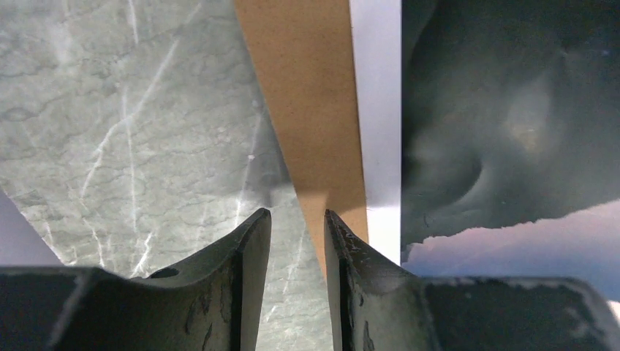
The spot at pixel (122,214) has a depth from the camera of 16 cm.
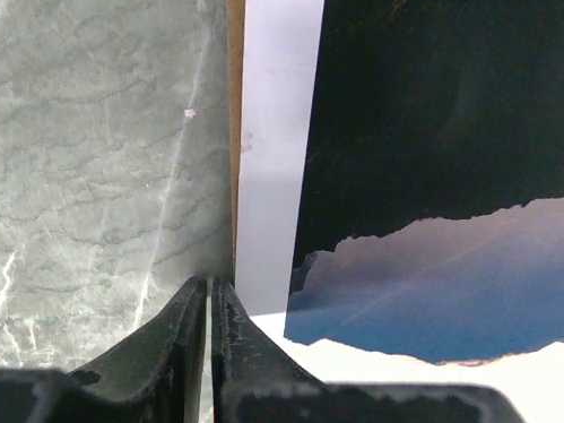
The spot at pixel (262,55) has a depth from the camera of 11 cm.
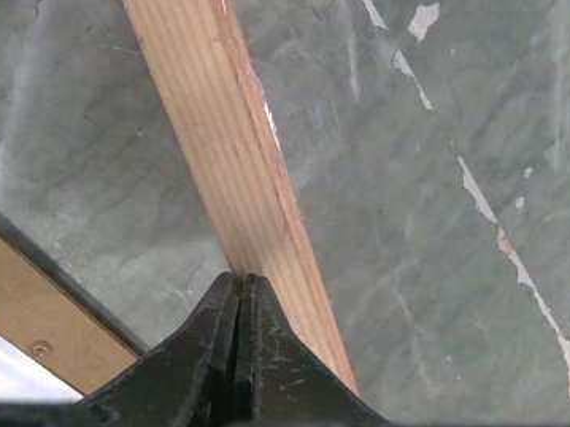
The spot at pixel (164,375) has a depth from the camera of 9 cm.
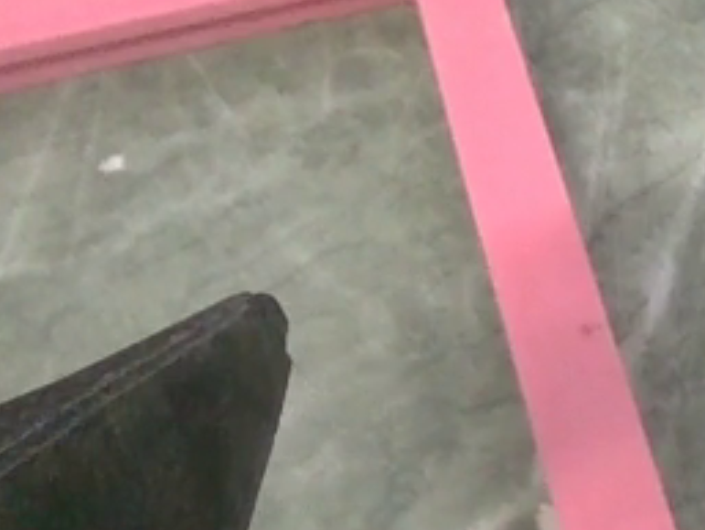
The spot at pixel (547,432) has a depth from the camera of 23 cm.
